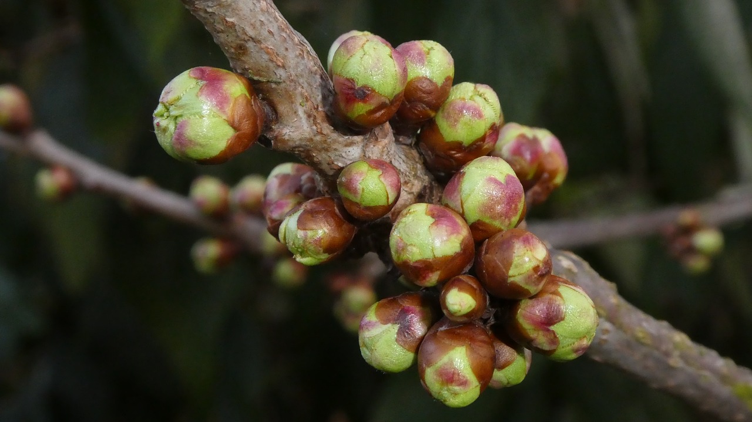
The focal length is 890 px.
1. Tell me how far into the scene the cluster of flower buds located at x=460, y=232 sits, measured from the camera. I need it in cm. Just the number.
5.4
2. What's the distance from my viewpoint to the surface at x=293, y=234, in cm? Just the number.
5.6
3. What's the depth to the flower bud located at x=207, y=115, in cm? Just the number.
5.1
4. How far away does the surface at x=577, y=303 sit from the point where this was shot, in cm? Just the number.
5.5
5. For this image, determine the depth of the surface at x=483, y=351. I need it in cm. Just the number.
5.4
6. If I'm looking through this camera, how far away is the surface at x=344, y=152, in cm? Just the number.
5.7
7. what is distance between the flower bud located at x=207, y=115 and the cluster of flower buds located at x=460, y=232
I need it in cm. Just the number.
1.7
